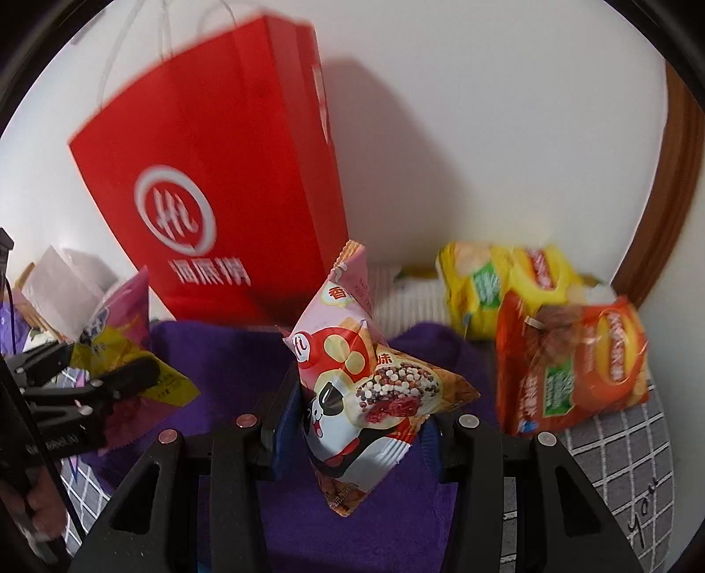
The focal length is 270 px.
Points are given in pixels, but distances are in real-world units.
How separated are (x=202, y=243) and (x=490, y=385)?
0.249 m

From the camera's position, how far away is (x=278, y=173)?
147mm

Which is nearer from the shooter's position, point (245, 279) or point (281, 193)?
point (281, 193)

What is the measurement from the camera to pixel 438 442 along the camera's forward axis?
7.2 centimetres

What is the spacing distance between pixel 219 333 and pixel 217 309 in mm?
32

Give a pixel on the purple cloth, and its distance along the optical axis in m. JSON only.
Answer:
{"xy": [212, 353], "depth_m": 0.240}

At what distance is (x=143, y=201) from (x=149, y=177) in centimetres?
2.7

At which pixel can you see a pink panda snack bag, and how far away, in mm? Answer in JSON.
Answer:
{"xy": [361, 375], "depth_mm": 82}

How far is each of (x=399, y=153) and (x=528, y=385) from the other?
24.1cm

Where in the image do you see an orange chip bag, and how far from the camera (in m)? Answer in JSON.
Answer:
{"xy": [577, 362], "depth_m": 0.155}

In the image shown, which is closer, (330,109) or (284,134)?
(284,134)

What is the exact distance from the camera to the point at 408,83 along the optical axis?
18.9cm

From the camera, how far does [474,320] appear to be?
0.712ft

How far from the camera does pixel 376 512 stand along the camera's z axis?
151 mm

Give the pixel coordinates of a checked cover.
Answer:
[617,450]

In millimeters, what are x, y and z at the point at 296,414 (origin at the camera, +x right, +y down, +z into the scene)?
(-22, 41, 89)

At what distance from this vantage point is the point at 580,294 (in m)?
0.218

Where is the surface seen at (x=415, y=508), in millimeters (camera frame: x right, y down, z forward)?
(42, 151, 150)

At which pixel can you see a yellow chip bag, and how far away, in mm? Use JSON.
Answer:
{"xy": [498, 282], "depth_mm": 221}

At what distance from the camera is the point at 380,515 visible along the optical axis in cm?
15.0

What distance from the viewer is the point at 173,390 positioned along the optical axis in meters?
0.149

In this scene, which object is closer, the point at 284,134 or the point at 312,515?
the point at 284,134
